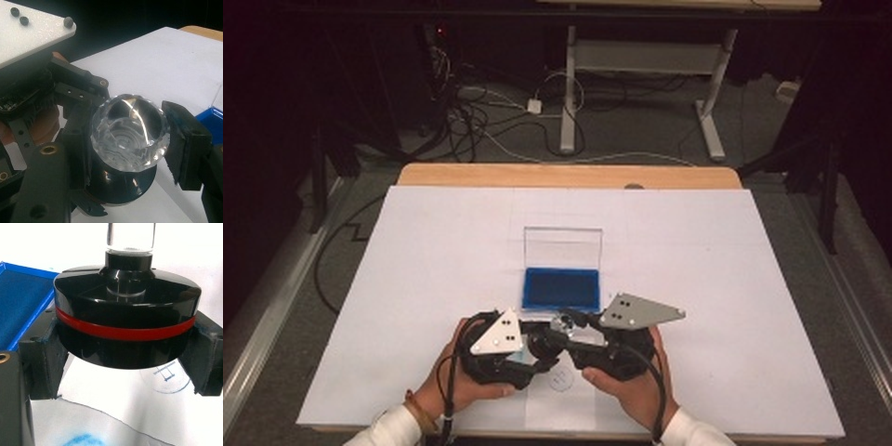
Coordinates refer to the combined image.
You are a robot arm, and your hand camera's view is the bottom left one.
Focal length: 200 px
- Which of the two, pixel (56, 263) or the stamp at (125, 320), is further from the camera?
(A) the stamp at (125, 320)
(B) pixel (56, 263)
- B
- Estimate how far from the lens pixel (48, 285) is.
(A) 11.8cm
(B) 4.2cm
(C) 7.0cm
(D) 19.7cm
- D
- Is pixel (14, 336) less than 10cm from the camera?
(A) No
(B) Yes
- A
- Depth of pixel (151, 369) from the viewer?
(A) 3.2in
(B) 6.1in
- B
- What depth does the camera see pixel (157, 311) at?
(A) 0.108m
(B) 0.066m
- B
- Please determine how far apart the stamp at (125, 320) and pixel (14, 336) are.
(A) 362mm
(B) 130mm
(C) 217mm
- B
